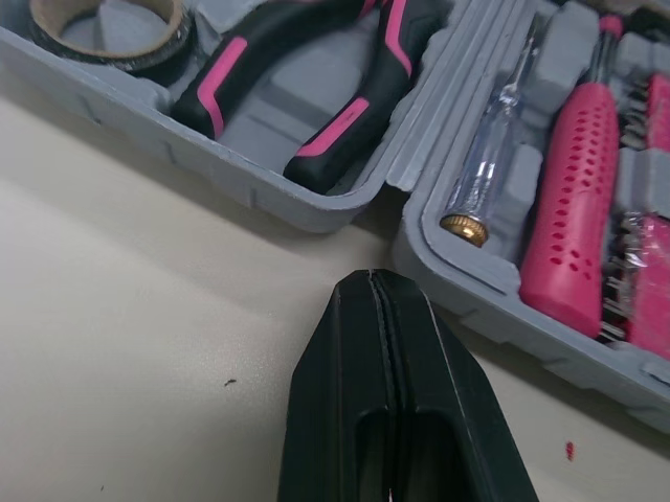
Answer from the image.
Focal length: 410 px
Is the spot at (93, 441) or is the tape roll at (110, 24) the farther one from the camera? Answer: tape roll at (110, 24)
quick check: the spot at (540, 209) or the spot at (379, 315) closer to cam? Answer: spot at (379, 315)
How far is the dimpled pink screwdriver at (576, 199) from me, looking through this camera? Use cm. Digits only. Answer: 11.6
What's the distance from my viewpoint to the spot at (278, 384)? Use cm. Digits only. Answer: 9.5
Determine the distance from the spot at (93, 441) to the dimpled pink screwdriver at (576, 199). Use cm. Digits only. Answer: 13.3
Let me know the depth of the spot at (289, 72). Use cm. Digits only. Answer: 12.1
